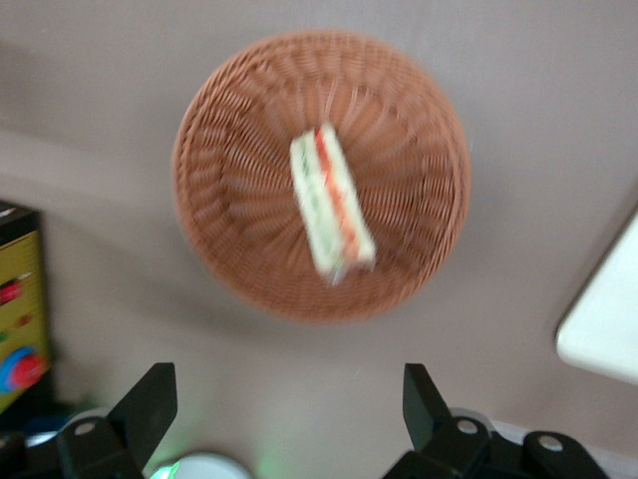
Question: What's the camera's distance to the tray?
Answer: 46.3 cm from the camera.

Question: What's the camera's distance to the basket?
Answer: 44.0 cm from the camera.

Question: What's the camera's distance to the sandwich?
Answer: 34.1 cm from the camera.

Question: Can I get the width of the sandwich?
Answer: roughly 5.1 cm

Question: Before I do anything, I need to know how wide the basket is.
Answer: About 28.9 cm.

